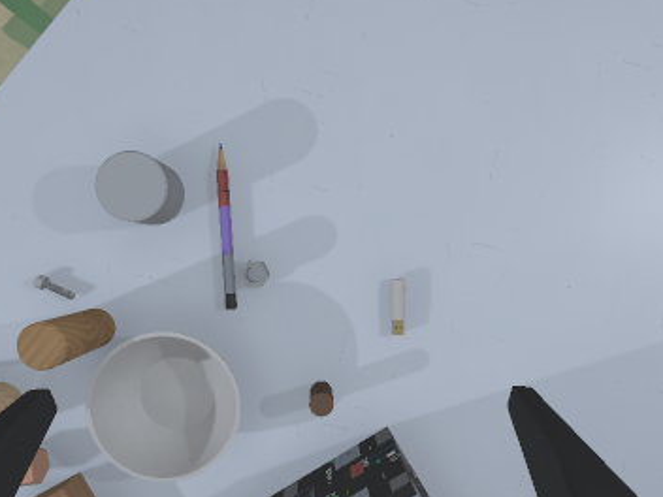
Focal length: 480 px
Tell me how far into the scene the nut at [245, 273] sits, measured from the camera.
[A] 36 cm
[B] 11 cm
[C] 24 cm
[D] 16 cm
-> A
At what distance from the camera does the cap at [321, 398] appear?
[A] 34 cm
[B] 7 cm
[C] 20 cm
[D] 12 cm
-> A
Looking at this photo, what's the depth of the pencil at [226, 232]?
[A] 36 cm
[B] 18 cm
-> A
